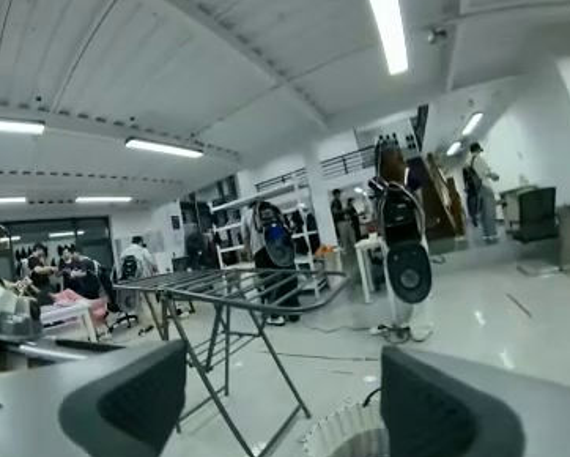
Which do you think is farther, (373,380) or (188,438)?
(373,380)

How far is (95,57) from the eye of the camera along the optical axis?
149.3 cm

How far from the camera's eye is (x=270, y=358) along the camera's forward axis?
6.331ft

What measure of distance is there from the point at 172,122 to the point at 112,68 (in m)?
1.277

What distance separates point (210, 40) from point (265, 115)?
1875 mm

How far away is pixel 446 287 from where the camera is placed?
2.562 m

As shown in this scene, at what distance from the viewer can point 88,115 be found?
2.220 metres

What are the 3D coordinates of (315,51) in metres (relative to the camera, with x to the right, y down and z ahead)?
(0.331, -1.891, 2.183)

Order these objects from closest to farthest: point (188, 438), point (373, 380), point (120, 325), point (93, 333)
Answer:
point (188, 438) < point (373, 380) < point (93, 333) < point (120, 325)

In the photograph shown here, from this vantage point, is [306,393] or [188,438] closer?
[188,438]

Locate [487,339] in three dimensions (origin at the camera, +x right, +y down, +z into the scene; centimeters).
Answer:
(147.0, 80.4, 132.5)

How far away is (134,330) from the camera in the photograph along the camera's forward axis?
130.42 inches

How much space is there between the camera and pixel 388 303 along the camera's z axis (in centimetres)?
262.6

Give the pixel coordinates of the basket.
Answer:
[351, 456]

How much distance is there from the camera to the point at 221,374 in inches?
69.33

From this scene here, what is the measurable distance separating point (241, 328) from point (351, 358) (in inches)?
63.16

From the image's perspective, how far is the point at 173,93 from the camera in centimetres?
239.4

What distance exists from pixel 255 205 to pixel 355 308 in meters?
1.686

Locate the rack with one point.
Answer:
(230, 297)
